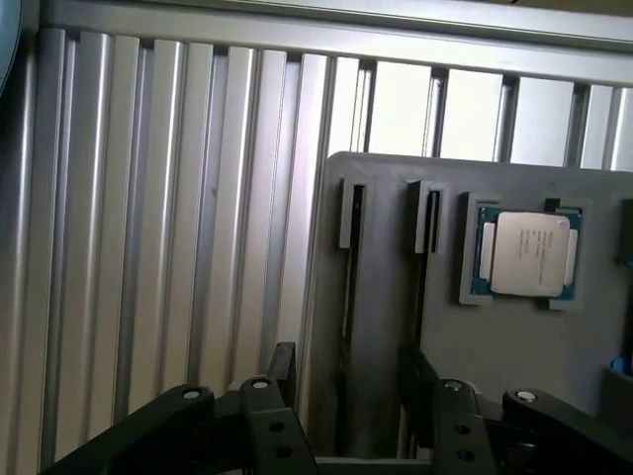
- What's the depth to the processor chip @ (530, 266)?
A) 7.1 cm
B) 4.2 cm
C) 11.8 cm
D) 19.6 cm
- D) 19.6 cm
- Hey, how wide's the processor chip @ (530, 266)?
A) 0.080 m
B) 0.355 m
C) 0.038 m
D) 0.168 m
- C) 0.038 m
